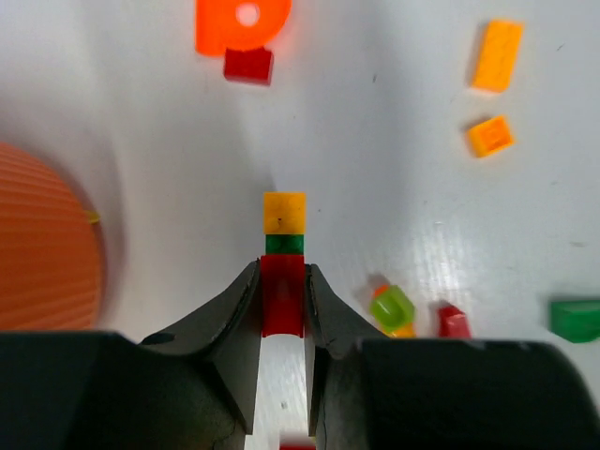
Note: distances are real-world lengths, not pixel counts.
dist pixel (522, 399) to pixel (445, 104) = 18.7 cm
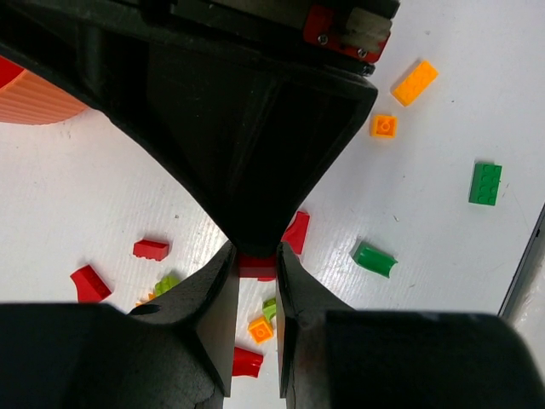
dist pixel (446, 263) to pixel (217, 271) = 23.6 cm
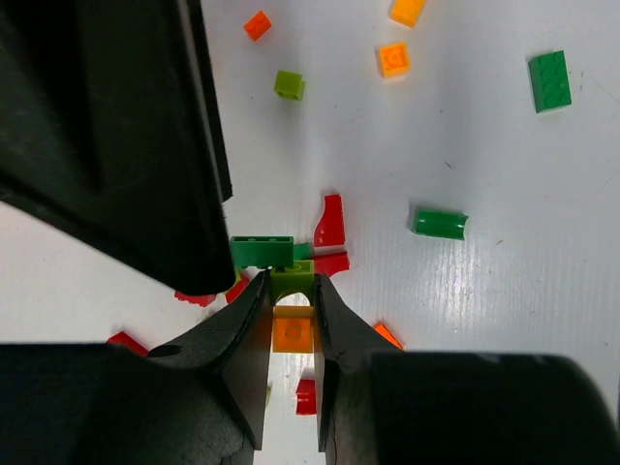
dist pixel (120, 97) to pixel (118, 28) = 1.1 cm
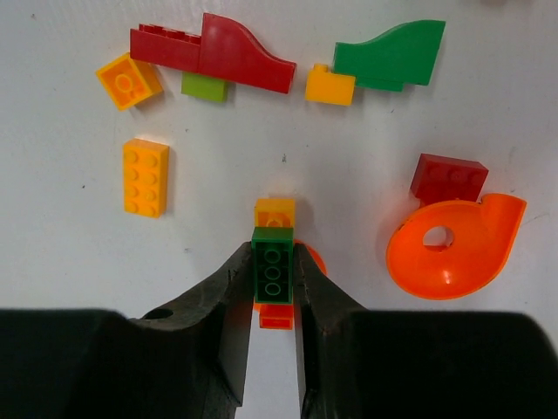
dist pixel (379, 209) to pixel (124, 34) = 12.3 cm
